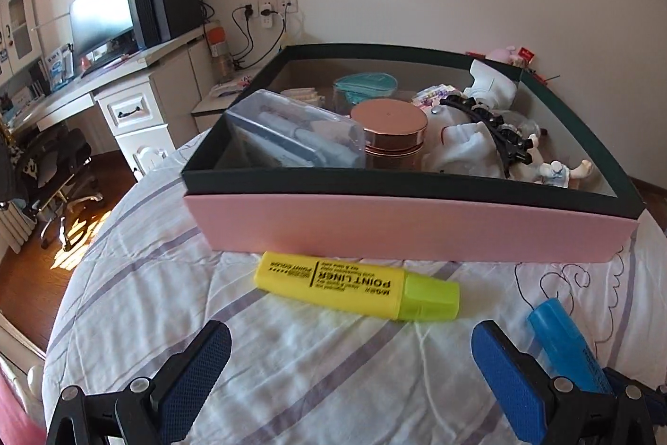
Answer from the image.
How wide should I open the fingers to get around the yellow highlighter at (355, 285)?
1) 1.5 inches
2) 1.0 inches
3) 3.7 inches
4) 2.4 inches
2)
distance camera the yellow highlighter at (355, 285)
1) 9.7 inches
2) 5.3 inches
2)
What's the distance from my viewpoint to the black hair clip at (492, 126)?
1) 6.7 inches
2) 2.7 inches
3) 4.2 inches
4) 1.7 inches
1)
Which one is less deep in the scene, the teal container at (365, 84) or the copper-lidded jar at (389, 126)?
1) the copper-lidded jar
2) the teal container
1)
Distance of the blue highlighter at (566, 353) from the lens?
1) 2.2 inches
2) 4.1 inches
2)
